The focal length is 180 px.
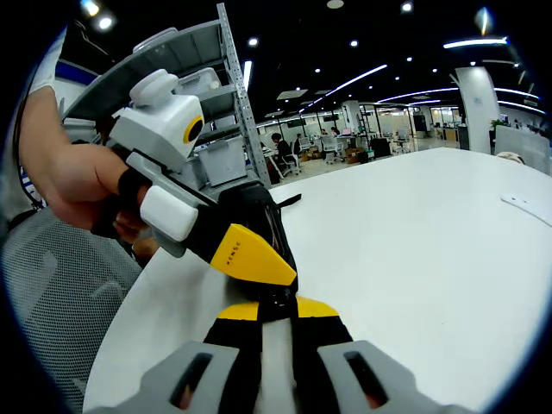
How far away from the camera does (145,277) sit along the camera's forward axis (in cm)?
20.2

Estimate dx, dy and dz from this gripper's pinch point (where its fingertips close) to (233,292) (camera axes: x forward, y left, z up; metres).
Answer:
(0.025, 0.045, -0.010)

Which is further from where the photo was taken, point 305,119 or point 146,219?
point 305,119

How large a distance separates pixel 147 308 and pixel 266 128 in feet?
19.03

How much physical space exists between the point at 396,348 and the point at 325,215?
200 mm

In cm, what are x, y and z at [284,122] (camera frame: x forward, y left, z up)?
(527.4, -16.2, 287.5)

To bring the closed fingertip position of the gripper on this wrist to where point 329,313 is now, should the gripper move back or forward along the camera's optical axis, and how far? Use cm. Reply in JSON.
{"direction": "back", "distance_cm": 4.3}

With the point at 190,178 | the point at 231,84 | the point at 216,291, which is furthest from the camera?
the point at 190,178

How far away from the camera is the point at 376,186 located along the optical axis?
0.30 metres

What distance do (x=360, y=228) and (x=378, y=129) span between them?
19.857ft

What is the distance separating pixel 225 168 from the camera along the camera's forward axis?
106.3 cm

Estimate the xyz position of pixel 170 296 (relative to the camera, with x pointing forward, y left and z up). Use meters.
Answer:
(0.157, 0.117, -0.090)

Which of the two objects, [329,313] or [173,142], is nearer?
[329,313]

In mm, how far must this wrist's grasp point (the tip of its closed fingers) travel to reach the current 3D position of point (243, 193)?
81

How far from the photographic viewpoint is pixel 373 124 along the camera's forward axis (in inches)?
188.69

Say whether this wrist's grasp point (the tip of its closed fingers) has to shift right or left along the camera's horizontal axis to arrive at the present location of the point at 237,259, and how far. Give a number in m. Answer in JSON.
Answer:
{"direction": "left", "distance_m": 0.028}

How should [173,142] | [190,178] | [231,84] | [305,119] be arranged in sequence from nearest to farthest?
[173,142], [231,84], [190,178], [305,119]

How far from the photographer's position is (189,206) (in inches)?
3.64

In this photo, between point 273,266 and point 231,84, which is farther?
point 231,84

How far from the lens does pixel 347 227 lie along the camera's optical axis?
0.673 feet

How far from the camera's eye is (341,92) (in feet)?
15.78

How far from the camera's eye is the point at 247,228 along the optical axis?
0.12m

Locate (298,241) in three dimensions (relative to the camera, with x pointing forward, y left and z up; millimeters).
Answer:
(207, -23, -32)

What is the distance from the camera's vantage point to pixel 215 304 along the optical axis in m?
0.14

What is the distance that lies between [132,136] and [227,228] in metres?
0.10

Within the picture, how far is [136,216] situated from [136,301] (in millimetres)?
132

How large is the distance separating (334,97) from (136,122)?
6481mm
